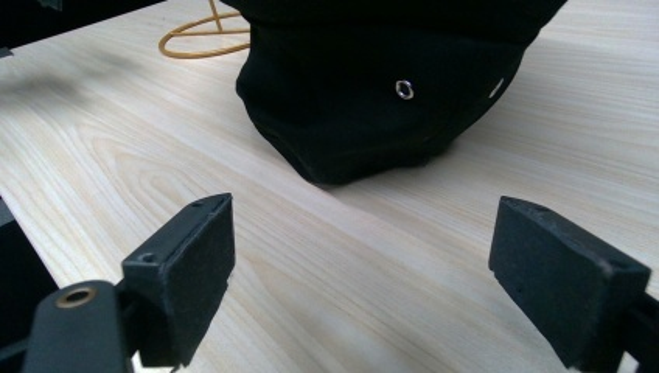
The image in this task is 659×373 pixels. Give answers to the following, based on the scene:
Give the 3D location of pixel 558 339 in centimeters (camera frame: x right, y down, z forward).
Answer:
(5.0, 3.3, 7.3)

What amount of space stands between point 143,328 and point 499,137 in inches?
8.29

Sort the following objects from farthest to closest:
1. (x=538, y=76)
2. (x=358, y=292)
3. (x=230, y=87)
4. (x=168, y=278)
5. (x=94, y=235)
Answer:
(x=230, y=87) → (x=538, y=76) → (x=94, y=235) → (x=358, y=292) → (x=168, y=278)

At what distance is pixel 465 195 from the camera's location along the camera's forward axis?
177 mm

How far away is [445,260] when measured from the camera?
0.150 m

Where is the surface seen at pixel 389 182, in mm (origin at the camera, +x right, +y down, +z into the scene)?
(34, -2, 192)

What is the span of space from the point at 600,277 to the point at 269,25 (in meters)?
0.147

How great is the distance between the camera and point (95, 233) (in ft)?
0.627

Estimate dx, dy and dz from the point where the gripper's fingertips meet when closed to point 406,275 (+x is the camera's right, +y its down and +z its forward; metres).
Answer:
(0.025, 0.032, 0.034)

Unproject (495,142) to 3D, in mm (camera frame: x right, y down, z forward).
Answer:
(102, -27, 206)

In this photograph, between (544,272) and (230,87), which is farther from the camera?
(230,87)

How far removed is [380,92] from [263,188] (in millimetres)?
90

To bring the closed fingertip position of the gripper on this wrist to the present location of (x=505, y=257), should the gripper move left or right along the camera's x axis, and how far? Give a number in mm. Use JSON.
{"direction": "right", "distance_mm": 39}

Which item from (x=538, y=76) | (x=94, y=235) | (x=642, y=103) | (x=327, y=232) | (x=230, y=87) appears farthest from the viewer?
(x=230, y=87)

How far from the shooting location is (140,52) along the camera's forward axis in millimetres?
429

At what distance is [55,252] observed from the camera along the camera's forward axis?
184mm

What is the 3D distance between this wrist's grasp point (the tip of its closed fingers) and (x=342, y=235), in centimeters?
5.8

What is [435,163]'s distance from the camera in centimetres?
19.8

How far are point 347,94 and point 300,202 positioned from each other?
0.215 feet

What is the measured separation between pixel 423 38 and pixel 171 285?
124 mm

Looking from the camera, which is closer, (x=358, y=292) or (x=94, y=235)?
(x=358, y=292)

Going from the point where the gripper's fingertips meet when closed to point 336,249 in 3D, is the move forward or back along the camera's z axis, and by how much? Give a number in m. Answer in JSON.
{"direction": "forward", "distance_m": 0.049}

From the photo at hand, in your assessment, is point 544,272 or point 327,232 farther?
point 327,232

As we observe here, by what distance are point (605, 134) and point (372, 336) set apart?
185 mm

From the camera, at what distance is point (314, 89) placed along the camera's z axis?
0.162m

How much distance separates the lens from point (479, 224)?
162 mm

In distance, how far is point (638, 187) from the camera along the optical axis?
0.166 metres
